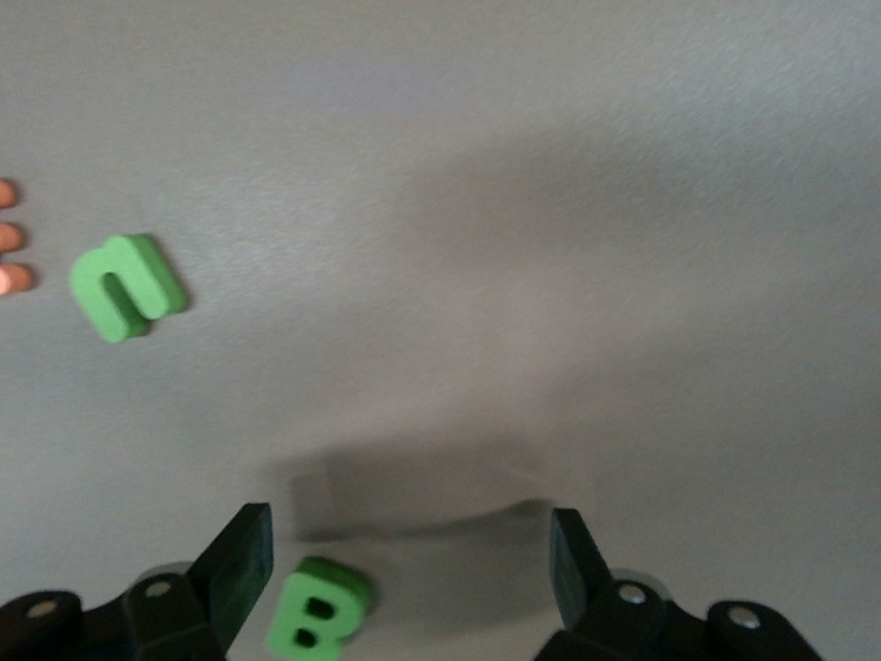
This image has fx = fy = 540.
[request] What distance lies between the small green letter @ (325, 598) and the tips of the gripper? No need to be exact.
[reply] 3 cm.
